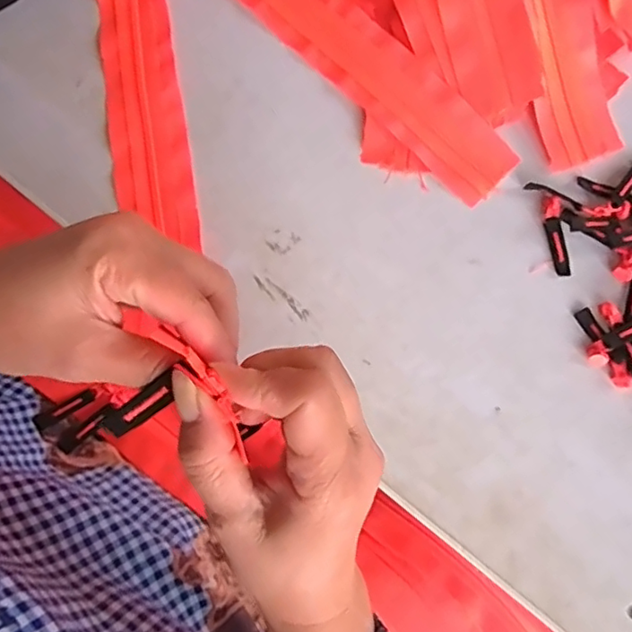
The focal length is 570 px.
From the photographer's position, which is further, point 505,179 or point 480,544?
point 505,179

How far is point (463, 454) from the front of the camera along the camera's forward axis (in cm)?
42.0

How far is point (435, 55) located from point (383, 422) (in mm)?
297

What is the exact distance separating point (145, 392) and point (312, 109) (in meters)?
0.32

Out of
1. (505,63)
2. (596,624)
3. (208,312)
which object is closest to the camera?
(208,312)

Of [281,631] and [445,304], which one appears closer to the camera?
[281,631]

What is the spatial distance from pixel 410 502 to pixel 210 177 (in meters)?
0.29

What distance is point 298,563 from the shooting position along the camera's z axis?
22.3 cm

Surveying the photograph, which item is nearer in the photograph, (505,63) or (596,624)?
(596,624)

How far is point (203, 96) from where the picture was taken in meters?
0.47

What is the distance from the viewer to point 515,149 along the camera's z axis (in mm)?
459

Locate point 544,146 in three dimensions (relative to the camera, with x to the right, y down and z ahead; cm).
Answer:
(18.2, -13.6, 45.6)

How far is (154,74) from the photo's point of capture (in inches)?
18.34

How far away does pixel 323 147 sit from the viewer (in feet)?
1.51

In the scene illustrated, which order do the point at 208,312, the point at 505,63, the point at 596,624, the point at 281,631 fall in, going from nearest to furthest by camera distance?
the point at 208,312 → the point at 281,631 → the point at 596,624 → the point at 505,63

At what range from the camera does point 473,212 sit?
1.493ft

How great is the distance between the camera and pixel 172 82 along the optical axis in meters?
0.47

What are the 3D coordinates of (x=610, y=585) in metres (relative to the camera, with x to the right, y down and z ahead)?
(0.204, 0.187, 0.406)

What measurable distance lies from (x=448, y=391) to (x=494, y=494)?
0.08 metres

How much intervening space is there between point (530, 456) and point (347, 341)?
155mm

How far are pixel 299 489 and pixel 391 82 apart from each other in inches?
14.48

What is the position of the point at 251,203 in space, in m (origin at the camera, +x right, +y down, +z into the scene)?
(-0.052, -0.091, 0.454)

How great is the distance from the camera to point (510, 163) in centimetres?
45.9
